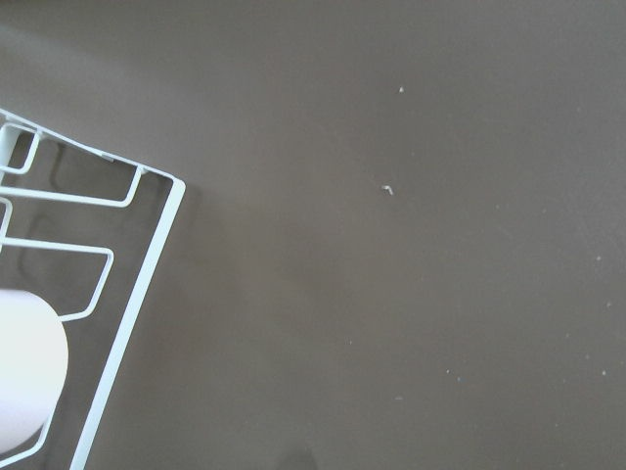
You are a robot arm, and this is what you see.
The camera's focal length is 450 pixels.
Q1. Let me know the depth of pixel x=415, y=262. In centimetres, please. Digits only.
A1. 26.7

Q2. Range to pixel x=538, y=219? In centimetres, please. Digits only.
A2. 26.0

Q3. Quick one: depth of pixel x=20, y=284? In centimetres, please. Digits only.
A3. 29.8

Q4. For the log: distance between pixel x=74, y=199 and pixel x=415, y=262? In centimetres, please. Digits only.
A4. 22.1

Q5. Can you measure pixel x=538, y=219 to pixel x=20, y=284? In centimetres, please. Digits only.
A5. 32.6

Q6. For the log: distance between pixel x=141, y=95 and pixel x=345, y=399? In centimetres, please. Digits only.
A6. 23.3

